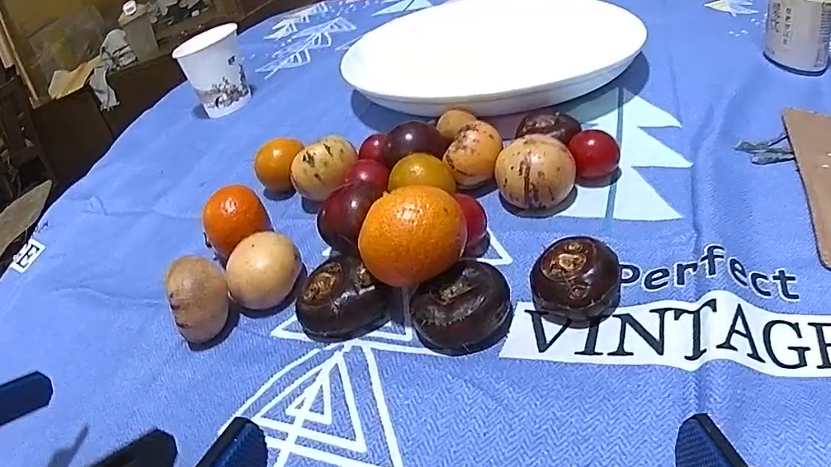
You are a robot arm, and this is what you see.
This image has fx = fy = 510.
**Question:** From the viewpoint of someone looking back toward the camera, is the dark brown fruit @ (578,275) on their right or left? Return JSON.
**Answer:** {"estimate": "left"}

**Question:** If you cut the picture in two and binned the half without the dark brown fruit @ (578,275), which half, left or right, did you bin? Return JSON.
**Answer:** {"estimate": "left"}

